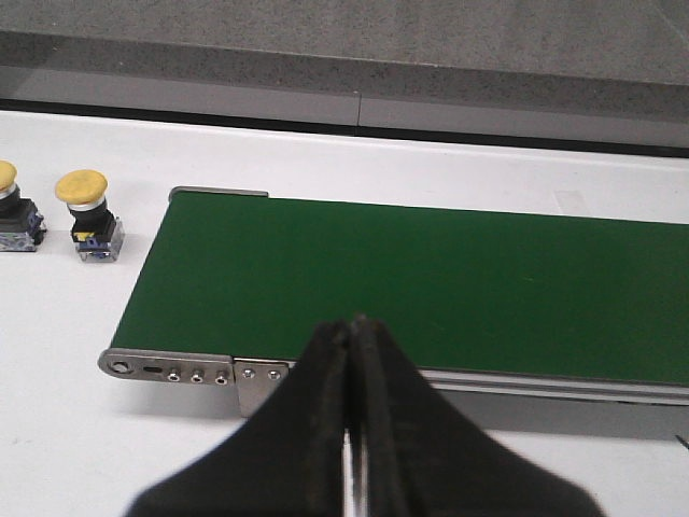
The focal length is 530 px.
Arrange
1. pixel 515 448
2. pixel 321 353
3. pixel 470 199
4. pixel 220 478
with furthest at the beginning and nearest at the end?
1. pixel 470 199
2. pixel 515 448
3. pixel 321 353
4. pixel 220 478

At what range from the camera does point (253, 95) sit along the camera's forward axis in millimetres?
589

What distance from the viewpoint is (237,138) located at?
59.9 centimetres

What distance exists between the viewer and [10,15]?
569 millimetres

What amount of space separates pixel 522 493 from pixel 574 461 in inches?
13.82

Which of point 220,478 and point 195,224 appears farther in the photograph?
point 195,224

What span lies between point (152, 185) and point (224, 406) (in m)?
0.259

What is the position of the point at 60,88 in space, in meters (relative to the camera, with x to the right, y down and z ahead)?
(-0.320, -0.164, 0.598)

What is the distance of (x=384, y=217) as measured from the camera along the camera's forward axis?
41.9 cm

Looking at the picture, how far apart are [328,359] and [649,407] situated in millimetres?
386

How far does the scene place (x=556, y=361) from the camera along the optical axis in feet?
1.088

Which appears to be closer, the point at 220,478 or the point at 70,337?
the point at 220,478

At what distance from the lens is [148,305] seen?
0.345 m

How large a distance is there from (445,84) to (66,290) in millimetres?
412

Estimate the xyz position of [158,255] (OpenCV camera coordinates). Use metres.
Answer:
(-0.133, 0.015, 0.377)

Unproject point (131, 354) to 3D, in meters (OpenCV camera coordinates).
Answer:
(-0.128, 0.072, 0.318)

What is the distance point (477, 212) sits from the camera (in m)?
0.428

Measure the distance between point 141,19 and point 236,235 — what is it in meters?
0.329

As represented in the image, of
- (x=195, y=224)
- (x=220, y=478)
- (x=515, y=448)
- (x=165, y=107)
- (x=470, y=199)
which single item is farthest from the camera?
(x=165, y=107)

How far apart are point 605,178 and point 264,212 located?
389mm

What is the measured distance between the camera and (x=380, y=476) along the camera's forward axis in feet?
0.236

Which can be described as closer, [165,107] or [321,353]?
[321,353]

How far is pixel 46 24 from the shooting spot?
1.832 ft
